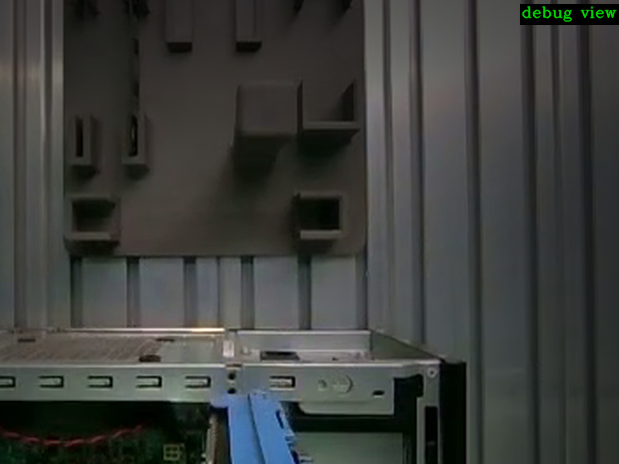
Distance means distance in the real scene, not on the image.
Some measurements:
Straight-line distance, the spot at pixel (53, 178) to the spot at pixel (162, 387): 22.8 cm.
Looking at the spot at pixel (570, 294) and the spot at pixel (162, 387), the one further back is the spot at pixel (570, 294).
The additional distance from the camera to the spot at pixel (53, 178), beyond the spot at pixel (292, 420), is 15.0 cm.
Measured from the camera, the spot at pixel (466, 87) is 51.0 cm away.
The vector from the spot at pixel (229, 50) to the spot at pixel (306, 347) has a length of 20.9 cm.
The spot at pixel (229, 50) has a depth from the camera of 47.7 cm.
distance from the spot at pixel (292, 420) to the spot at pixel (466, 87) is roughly 29.3 cm
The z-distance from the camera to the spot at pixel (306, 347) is 47.1 cm.
